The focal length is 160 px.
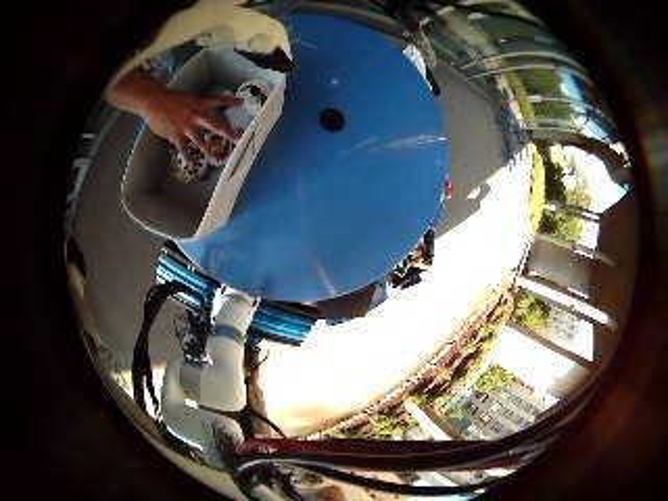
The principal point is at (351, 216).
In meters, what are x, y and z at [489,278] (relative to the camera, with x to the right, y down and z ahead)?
(4.510, 1.539, 3.832)

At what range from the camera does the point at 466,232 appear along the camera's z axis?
238.3 cm

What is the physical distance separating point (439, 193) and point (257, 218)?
2.204 ft

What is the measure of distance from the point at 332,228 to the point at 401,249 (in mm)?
290

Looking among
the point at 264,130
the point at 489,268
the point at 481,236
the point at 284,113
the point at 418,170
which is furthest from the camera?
the point at 489,268

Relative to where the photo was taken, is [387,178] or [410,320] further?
[410,320]

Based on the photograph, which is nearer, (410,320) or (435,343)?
(410,320)

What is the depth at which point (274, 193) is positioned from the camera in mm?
360

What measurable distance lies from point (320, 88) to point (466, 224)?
2.92m

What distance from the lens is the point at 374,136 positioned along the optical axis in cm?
43.1

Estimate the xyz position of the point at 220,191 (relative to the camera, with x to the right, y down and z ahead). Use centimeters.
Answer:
(-20.6, -6.4, 20.1)

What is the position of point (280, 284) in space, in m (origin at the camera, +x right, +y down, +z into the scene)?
(-0.197, 0.155, 0.416)

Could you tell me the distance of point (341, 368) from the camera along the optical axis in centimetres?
164.4

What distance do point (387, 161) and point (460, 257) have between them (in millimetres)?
2832

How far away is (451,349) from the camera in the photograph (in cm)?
355.4

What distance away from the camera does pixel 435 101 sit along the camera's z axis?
48.7 centimetres

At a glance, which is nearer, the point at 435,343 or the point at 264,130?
the point at 264,130

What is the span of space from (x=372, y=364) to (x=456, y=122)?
3.88 metres

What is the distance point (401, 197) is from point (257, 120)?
0.47 m

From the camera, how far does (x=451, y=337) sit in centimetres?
348.0

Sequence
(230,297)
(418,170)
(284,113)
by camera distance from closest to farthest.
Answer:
(284,113), (230,297), (418,170)

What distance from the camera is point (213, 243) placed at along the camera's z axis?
317 mm

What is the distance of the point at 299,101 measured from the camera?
322mm
